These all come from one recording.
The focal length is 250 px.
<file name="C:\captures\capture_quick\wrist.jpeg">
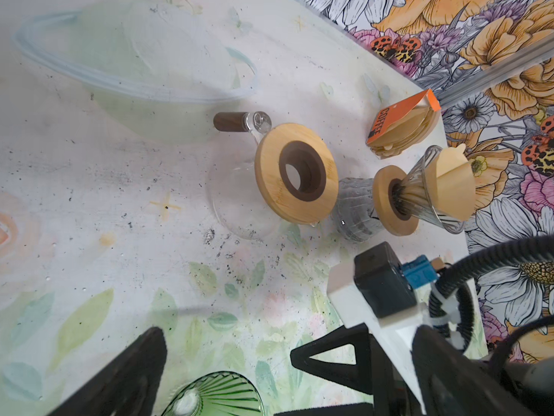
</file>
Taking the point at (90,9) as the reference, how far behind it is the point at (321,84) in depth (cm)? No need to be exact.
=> 20
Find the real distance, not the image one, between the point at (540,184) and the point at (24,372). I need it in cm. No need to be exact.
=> 100
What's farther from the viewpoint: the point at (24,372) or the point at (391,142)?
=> point at (391,142)
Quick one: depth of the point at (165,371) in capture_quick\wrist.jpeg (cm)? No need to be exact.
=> 27
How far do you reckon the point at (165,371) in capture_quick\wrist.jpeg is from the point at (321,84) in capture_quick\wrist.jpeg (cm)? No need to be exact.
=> 49
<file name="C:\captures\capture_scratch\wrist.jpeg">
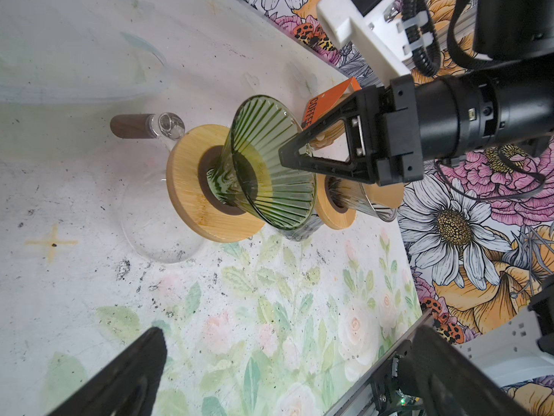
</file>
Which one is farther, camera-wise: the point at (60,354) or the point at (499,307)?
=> point at (499,307)
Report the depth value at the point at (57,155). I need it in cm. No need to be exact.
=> 25
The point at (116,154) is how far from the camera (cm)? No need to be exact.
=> 29
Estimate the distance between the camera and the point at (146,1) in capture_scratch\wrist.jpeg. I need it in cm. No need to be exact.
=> 36
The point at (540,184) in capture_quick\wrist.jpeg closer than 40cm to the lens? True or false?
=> false
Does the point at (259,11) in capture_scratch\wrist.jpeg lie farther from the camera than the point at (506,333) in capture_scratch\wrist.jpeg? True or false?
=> true
